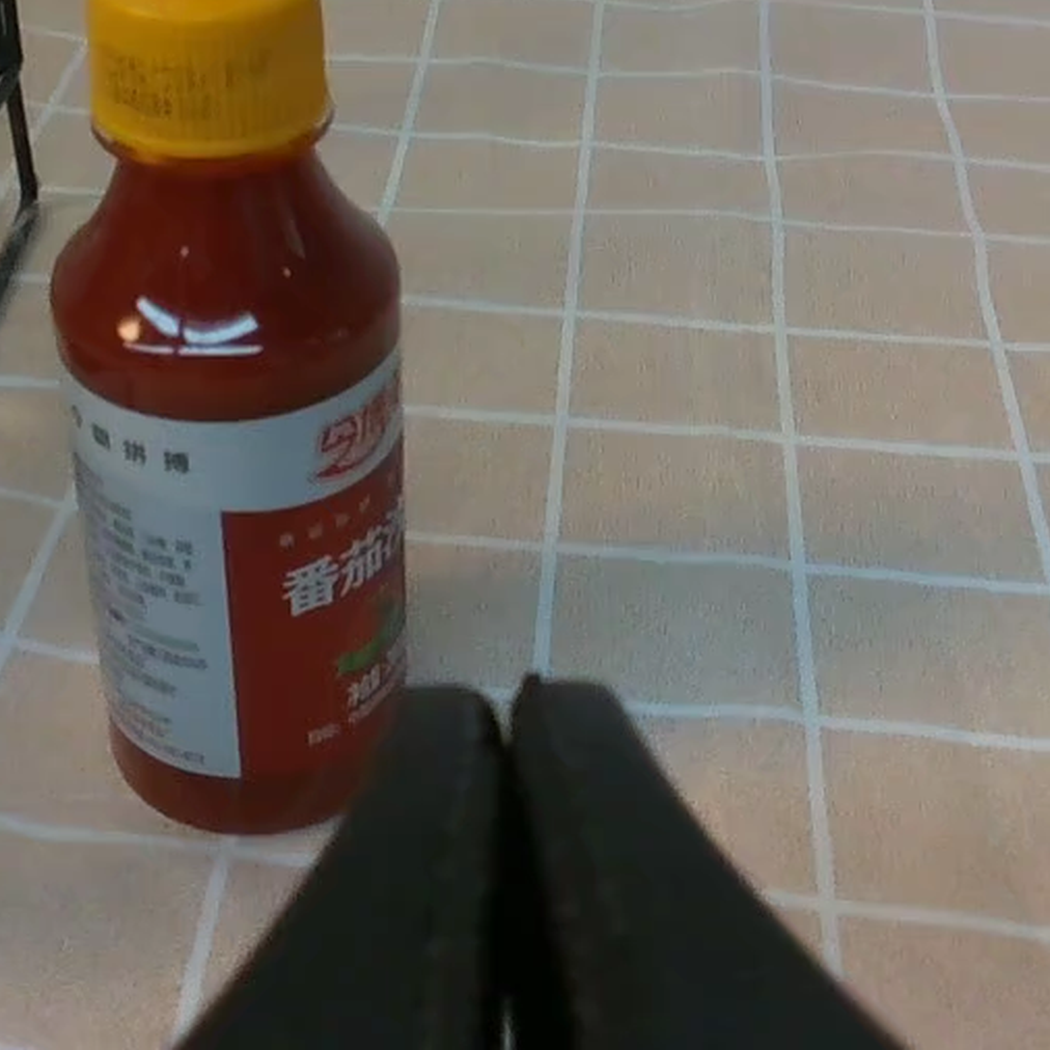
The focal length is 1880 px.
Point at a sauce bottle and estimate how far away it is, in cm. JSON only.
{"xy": [231, 384], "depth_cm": 26.6}
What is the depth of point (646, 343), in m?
0.439
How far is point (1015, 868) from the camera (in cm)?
31.4
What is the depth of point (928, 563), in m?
0.376
